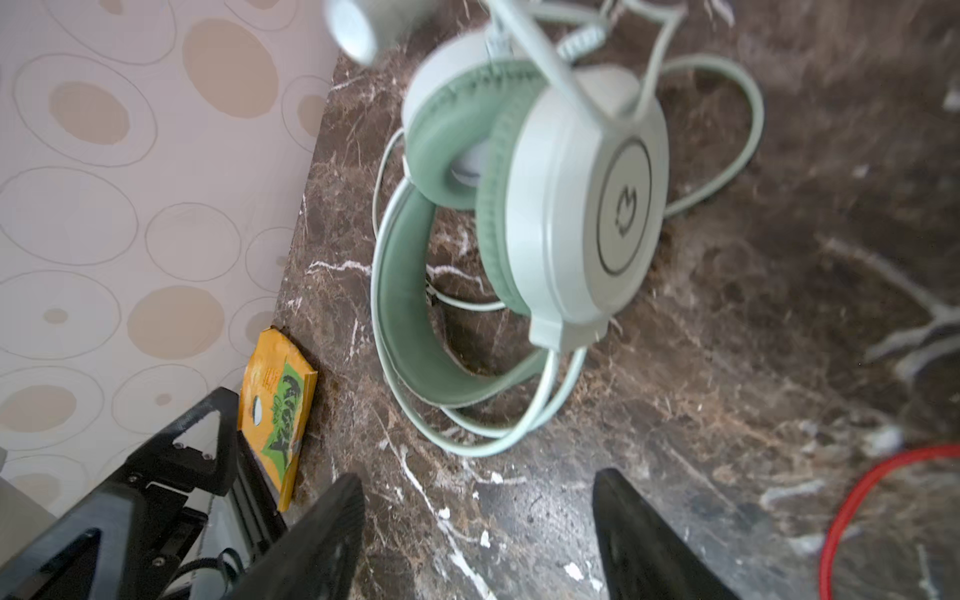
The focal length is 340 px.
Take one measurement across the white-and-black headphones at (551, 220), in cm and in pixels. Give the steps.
True span ≈ 14.9 cm
Opposite edges: (402, 107), (639, 287)
Span in pixels = sqrt((639 - 402)^2 + (287 - 107)^2) = 298 px
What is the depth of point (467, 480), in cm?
24.2
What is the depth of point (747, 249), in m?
0.157
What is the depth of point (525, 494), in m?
0.212
